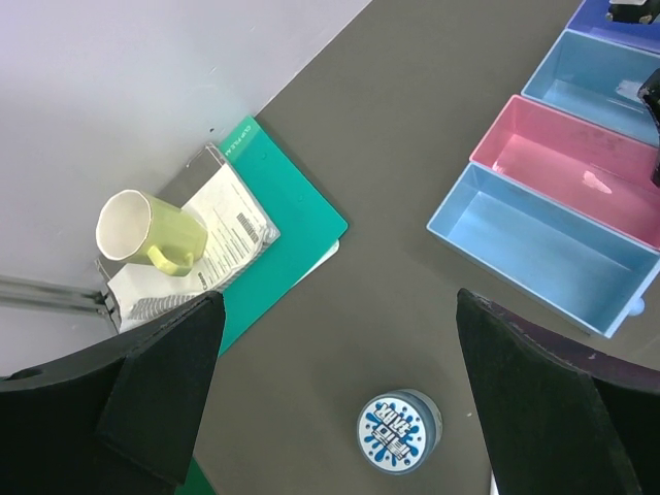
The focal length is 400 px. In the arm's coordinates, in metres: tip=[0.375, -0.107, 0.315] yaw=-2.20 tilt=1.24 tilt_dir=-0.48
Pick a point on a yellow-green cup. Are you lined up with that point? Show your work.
Yellow-green cup: at (150, 221)
Going straight down, the gripper lands at: (457, 355)
Offset right in the image ~ -0.293 m
Offset up in the image ~ 0.141 m
Image right, in the arm's axes = (cos(yaw), sin(yaw)) = (cos(-2.20), sin(-2.20)) = (-0.589, -0.808)
Image up, in the arm's axes = (-sin(yaw), cos(yaw)) = (0.808, -0.589)
Move = offset right * image right + offset up * image up = -0.293 * (-0.589, -0.808) + 0.141 * (0.808, -0.589) = (0.287, 0.154) m
Goal = tip + move = (0.375, -0.107) + (0.287, 0.154) = (0.662, 0.047) m
Distance to move = sqrt(0.287**2 + 0.154**2) = 0.326 m
Lined up (within 0.02 m)? 0.326 >= 0.02, so no
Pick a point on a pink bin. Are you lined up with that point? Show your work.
Pink bin: at (588, 167)
Going straight down, the gripper lands at: (457, 355)
Offset right in the image ~ 0.143 m
Offset up in the image ~ 0.174 m
Image right, in the arm's axes = (cos(yaw), sin(yaw)) = (cos(-2.20), sin(-2.20)) = (-0.589, -0.808)
Image up, in the arm's axes = (-sin(yaw), cos(yaw)) = (0.808, -0.589)
Move = offset right * image right + offset up * image up = 0.143 * (-0.589, -0.808) + 0.174 * (0.808, -0.589) = (0.056, -0.218) m
Goal = tip + move = (0.375, -0.107) + (0.056, -0.218) = (0.431, -0.325) m
Distance to move = sqrt(0.056**2 + (-0.218)**2) = 0.225 m
Lined up (within 0.02 m)? 0.225 >= 0.02, so no
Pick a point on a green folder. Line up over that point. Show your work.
Green folder: at (310, 226)
Going straight down, the gripper lands at: (457, 355)
Offset right in the image ~ -0.157 m
Offset up in the image ~ 0.156 m
Image right, in the arm's axes = (cos(yaw), sin(yaw)) = (cos(-2.20), sin(-2.20)) = (-0.589, -0.808)
Image up, in the arm's axes = (-sin(yaw), cos(yaw)) = (0.808, -0.589)
Move = offset right * image right + offset up * image up = -0.157 * (-0.589, -0.808) + 0.156 * (0.808, -0.589) = (0.219, 0.035) m
Goal = tip + move = (0.375, -0.107) + (0.219, 0.035) = (0.594, -0.072) m
Distance to move = sqrt(0.219**2 + 0.035**2) = 0.222 m
Lined up before moving (within 0.02 m)? 0.222 >= 0.02, so no
